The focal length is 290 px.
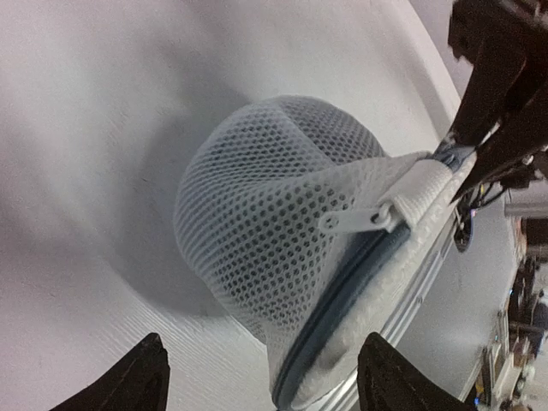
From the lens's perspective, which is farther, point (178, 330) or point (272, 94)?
point (272, 94)

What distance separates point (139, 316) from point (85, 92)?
18.3 centimetres

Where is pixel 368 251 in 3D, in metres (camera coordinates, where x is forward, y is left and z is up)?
(0.077, -0.028, -0.014)

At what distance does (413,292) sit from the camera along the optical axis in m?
0.36

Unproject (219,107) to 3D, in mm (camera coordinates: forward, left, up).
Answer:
(247, 42, 83)

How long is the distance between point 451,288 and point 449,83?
40.4cm

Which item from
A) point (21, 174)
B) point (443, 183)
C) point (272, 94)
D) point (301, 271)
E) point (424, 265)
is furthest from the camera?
point (424, 265)

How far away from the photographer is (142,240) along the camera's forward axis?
0.21 metres

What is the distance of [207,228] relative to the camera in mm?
144

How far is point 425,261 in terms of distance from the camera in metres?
0.38

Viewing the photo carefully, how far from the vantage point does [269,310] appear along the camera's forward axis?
4.92 inches

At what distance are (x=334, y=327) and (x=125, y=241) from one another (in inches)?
7.08

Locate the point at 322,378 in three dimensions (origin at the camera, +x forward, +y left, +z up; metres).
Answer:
(0.084, -0.019, -0.059)

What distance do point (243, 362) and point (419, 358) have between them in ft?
1.04

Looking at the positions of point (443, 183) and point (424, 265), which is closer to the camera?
point (443, 183)

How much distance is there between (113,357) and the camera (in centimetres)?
19.1

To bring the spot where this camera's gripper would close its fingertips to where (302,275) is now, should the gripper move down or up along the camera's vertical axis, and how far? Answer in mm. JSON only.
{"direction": "up", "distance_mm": 23}

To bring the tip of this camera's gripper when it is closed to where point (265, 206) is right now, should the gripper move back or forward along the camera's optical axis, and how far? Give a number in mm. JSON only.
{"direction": "forward", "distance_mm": 32}

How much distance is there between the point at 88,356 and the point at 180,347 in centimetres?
7.9

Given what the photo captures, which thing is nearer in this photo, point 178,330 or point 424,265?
point 178,330

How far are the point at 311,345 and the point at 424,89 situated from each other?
49.0 centimetres

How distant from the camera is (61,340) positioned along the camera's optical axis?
0.17 m

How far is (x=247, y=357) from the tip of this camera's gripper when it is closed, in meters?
0.18

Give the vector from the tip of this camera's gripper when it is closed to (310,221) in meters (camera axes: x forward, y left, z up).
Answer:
(0.020, -0.018, 0.045)

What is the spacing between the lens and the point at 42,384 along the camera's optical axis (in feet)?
0.51

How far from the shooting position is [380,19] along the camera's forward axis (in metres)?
0.38

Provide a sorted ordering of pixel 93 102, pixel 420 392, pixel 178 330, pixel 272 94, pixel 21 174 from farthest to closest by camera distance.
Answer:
pixel 272 94
pixel 178 330
pixel 93 102
pixel 21 174
pixel 420 392
